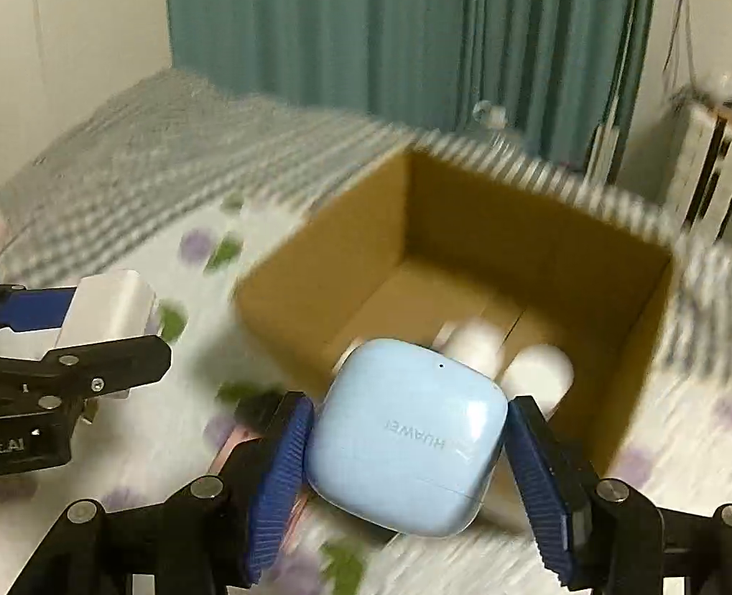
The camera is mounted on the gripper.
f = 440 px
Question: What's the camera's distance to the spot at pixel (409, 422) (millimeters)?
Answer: About 103 mm

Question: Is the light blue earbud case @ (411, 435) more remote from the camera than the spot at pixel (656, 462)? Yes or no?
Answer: No

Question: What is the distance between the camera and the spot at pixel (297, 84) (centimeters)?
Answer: About 136.0 cm

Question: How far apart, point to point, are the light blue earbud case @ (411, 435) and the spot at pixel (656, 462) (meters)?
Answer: About 0.253 m

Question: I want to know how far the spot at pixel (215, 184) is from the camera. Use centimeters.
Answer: About 49.3 cm

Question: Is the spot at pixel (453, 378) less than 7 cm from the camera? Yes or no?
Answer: No

